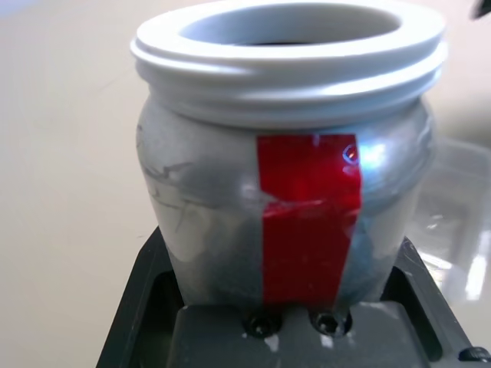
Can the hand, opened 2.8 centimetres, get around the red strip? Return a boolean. True
